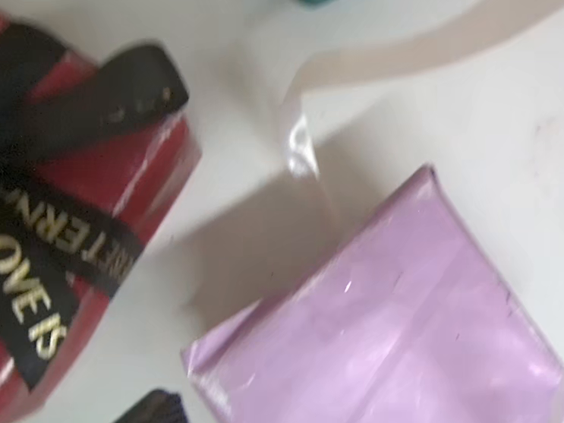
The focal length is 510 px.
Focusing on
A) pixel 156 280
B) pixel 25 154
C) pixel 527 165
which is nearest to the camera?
pixel 25 154

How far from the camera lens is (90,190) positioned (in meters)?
0.24

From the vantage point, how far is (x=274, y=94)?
0.33 meters

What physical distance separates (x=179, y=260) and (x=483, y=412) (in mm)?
176

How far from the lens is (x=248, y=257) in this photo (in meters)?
0.31

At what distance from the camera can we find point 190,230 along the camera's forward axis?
313 mm

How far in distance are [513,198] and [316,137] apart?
5.62 inches

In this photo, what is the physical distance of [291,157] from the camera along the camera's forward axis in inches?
12.72

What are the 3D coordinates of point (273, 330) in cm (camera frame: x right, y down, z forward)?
(0.0, 4.6, 23.4)

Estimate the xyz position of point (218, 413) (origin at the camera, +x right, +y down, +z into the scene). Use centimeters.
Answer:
(-2.1, 7.3, 23.1)

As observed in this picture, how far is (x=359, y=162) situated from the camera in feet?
1.07

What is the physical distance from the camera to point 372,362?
0.23m

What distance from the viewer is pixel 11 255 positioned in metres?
0.23

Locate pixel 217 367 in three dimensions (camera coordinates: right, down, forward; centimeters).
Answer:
(-2.2, 5.7, 23.1)

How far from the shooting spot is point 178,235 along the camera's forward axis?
0.31 metres

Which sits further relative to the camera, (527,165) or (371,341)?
(527,165)

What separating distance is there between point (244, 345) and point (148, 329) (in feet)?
0.30

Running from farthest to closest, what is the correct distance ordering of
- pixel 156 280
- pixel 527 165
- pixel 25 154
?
pixel 527 165 → pixel 156 280 → pixel 25 154

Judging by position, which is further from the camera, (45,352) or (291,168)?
(291,168)

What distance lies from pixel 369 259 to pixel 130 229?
104mm

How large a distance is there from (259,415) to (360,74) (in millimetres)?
199

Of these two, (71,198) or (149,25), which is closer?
(71,198)

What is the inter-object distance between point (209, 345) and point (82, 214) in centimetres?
7.1
